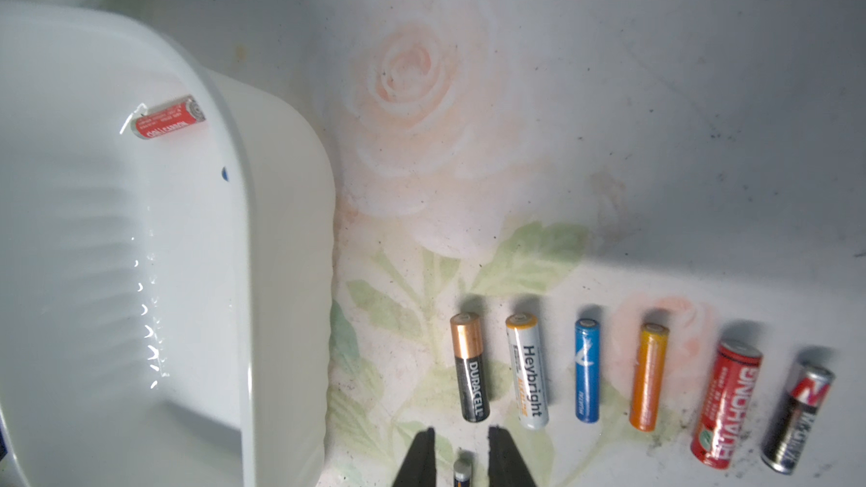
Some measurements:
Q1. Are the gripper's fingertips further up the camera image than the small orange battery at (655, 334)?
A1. No.

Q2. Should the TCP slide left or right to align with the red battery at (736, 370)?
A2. Right.

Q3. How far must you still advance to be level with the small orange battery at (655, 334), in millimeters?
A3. 42 mm.

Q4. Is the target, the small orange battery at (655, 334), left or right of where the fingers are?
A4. Right.

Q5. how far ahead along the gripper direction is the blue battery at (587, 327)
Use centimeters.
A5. 4.8 cm.

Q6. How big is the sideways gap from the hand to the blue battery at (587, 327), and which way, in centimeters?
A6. Right 5.6 cm.

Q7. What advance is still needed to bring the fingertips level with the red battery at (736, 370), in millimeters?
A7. 31 mm.

